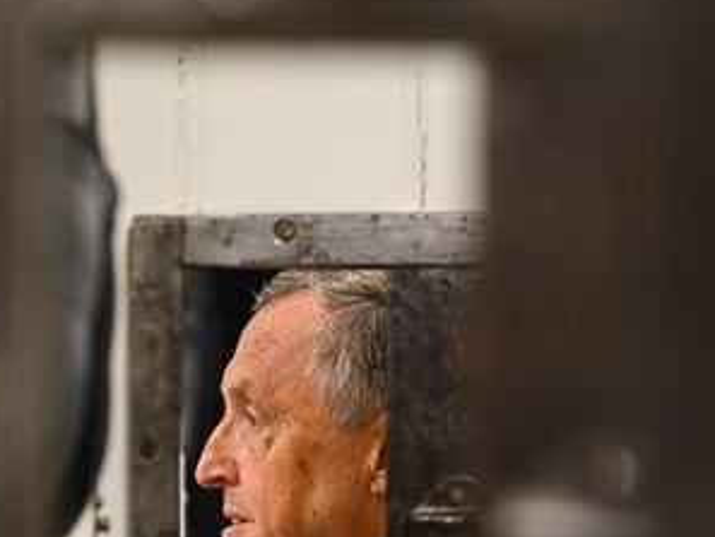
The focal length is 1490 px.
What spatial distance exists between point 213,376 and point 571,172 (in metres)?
0.74

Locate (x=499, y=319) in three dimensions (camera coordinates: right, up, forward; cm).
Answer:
(4, -1, 43)

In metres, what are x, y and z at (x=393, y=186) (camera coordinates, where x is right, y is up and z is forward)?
(0.03, 0.06, 1.06)

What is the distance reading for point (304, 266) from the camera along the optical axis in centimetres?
109

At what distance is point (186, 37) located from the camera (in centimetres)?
69

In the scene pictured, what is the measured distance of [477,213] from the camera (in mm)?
1050

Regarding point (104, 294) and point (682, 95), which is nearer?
point (682, 95)

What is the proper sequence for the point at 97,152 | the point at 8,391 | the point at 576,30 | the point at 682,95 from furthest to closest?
1. the point at 97,152
2. the point at 8,391
3. the point at 576,30
4. the point at 682,95

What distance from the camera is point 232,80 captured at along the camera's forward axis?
1037mm

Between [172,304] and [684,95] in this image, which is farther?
[172,304]

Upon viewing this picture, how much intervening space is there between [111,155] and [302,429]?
371 mm

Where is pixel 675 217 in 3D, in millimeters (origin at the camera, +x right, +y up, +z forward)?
(73, 12, 338)

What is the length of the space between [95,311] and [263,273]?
281 millimetres

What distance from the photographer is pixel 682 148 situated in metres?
0.34

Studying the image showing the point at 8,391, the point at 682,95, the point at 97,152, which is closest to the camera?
the point at 682,95

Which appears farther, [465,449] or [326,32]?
[465,449]

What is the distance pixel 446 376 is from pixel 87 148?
0.38 metres

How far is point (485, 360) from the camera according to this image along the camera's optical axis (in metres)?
0.47

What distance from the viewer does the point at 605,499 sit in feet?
1.18

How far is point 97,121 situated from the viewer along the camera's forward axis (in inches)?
34.2

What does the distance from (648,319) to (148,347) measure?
2.09ft

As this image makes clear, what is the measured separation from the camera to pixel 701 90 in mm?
340

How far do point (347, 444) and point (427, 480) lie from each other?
17 centimetres
